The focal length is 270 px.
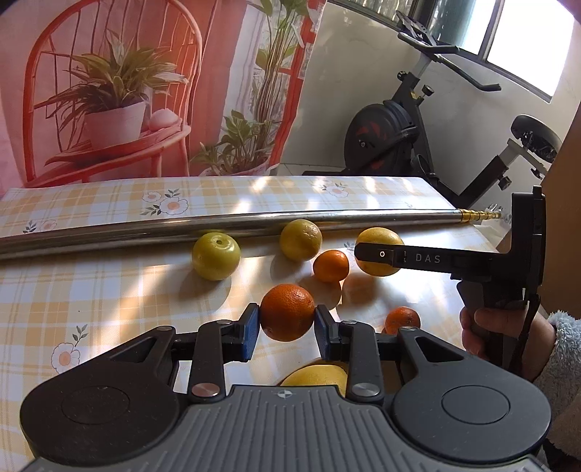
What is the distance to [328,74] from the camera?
121.1 cm

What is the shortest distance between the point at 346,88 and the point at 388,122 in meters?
0.37

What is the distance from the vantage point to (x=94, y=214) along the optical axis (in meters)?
0.28

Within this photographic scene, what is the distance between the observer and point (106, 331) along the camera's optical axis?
0.19 metres

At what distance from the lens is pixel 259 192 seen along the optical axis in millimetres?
398

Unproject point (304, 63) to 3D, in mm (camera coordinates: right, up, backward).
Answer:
(70, 648, -810)

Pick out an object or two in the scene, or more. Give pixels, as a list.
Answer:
- fluffy grey sleeve (561, 359)

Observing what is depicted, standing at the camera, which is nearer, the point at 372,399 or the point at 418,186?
the point at 372,399

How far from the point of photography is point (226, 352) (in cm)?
9.7

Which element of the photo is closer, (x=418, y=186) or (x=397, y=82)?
(x=418, y=186)

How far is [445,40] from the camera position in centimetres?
104.8

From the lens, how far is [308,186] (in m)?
0.45

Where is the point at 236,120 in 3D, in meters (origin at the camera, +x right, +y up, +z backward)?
(-0.145, 0.375, -0.746)

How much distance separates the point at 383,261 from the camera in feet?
0.80

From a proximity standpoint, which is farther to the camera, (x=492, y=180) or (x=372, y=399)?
(x=492, y=180)

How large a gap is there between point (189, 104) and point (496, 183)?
3.374 ft

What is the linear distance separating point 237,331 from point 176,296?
156 mm

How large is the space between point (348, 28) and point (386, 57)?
295 mm
